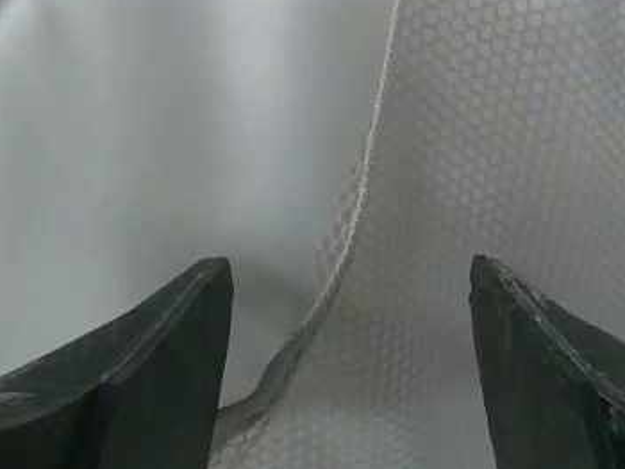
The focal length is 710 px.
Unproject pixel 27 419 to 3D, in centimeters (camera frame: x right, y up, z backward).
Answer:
(-2.6, -1.7, -6.6)

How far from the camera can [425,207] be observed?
6.09 inches

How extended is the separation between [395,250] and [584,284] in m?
0.05

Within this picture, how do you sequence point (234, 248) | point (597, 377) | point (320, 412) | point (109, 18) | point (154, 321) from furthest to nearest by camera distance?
1. point (320, 412)
2. point (234, 248)
3. point (109, 18)
4. point (154, 321)
5. point (597, 377)

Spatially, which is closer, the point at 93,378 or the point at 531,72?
the point at 93,378

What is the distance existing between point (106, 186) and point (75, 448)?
0.08 meters

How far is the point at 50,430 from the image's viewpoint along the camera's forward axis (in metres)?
0.07

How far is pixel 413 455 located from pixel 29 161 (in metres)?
0.12

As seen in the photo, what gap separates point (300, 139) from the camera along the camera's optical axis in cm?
14.4

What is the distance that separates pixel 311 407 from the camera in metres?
0.17

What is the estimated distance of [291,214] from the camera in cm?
15.1

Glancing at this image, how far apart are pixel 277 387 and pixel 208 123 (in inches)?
2.58

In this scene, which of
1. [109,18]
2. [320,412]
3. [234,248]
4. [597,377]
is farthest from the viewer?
[320,412]

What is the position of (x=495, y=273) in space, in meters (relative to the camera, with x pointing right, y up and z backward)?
(0.034, -0.007, -0.130)

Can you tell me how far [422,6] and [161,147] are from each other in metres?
0.06

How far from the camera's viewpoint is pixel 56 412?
69 millimetres

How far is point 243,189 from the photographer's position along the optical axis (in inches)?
5.81

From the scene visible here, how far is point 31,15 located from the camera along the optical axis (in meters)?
0.13

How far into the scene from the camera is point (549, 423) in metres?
0.09

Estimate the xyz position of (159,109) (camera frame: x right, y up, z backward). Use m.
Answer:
(-0.030, 0.025, -0.139)

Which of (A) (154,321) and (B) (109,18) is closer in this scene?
(A) (154,321)

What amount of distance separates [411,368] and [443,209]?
0.04m

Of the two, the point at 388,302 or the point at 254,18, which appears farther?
the point at 388,302
